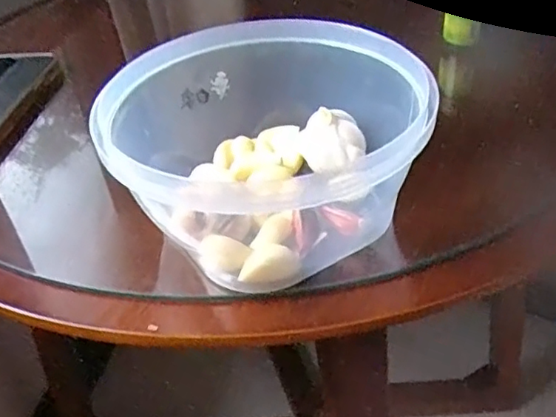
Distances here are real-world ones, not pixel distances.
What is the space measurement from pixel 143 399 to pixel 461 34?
2.327ft

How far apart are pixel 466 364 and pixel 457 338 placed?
1.71 inches

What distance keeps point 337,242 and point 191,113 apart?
123 millimetres

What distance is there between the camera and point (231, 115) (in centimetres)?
36.3

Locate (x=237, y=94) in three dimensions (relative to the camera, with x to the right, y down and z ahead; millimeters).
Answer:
(-25, -70, 358)

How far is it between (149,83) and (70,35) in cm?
64.2

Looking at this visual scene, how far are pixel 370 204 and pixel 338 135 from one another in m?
0.043

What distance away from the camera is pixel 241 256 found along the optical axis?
278mm

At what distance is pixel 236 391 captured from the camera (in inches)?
35.49

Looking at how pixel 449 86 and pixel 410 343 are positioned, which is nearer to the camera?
pixel 449 86

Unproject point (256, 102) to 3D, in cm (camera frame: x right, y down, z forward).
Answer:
(-1.3, -6.6, 36.5)

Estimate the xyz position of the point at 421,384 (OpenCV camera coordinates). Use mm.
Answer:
(205, 250, 833)

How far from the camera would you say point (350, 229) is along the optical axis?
0.958 ft

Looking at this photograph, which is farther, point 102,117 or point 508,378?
point 508,378

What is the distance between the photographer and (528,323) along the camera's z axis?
0.829 meters

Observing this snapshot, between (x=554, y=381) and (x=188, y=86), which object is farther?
(x=554, y=381)

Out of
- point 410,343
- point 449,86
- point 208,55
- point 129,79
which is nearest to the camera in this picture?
point 129,79

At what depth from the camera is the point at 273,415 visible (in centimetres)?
87.5

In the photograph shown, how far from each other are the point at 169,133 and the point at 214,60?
4.9 cm

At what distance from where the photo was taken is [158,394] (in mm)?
904

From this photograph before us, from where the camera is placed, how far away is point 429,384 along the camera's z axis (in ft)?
2.737

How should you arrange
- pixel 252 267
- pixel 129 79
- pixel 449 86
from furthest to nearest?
pixel 449 86, pixel 129 79, pixel 252 267

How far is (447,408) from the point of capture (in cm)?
84.1
